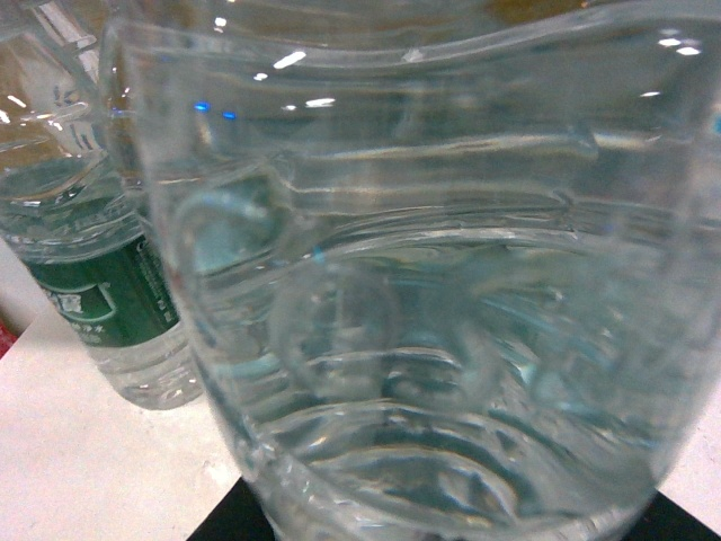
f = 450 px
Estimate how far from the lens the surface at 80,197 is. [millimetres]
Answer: 172 millimetres
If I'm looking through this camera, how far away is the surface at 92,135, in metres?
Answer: 0.166 metres
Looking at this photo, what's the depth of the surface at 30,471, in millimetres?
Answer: 244 millimetres
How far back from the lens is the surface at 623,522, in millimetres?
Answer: 75 millimetres
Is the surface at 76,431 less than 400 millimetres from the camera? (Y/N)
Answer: Y
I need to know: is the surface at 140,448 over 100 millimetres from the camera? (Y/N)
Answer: Y
